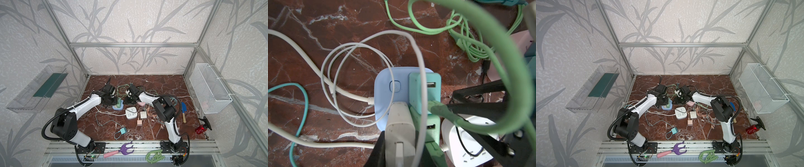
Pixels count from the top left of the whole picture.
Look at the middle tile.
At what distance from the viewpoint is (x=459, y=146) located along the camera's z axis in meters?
0.168

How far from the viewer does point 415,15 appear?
6.27 inches

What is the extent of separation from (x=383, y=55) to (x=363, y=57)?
3.3cm

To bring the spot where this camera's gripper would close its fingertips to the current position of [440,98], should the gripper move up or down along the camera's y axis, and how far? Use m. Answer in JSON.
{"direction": "up", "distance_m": 0.036}

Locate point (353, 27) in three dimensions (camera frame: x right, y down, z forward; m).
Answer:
(-0.076, -0.083, 0.149)

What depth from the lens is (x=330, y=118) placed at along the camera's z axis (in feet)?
0.527

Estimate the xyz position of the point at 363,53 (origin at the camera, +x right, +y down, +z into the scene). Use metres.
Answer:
(-0.063, -0.046, 0.155)

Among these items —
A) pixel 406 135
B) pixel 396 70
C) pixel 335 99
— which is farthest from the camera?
pixel 335 99

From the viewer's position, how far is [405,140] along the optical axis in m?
0.080

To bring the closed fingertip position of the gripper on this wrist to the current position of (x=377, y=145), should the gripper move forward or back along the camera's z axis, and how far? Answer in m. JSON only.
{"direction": "back", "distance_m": 0.021}

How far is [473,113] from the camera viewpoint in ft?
0.330

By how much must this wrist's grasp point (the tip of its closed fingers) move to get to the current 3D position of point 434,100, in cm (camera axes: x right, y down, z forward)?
(3.5, -3.4, 0.4)

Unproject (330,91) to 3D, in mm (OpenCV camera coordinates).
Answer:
(-116, 13, 154)

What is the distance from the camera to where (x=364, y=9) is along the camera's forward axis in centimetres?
14.8

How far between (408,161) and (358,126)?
0.382 ft

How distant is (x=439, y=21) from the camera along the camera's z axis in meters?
0.166

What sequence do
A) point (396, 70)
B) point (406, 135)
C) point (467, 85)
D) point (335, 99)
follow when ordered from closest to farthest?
point (406, 135) < point (396, 70) < point (335, 99) < point (467, 85)

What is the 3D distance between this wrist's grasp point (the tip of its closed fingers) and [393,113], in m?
0.023

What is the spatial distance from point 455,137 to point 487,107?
0.100 m

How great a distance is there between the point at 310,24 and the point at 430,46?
19.1 cm

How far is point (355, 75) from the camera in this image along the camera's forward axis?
0.158 metres

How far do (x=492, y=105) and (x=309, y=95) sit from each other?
243mm

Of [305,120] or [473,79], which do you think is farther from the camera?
[473,79]

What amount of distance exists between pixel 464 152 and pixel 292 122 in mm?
299

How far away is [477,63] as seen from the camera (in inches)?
7.36

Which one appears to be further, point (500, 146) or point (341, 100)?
point (341, 100)

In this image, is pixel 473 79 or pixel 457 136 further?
pixel 473 79
